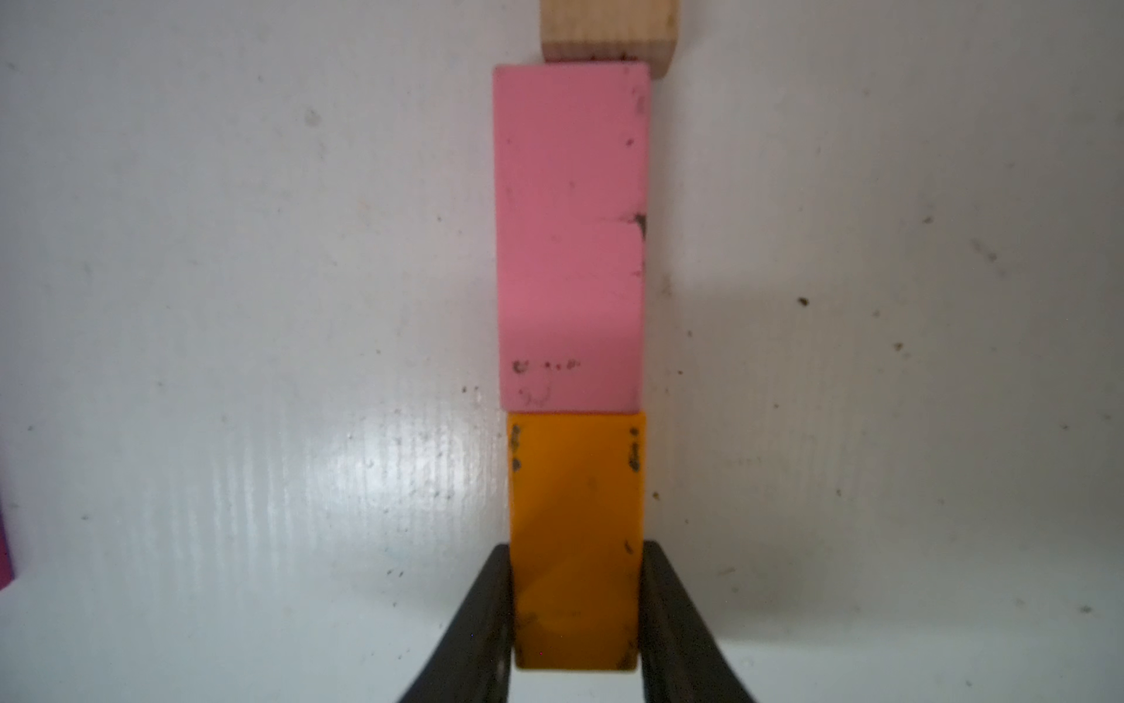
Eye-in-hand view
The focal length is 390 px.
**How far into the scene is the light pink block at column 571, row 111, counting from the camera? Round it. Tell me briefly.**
Roughly 7 centimetres from the viewpoint.

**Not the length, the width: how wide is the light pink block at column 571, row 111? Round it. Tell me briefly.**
Around 3 centimetres, I'd say.

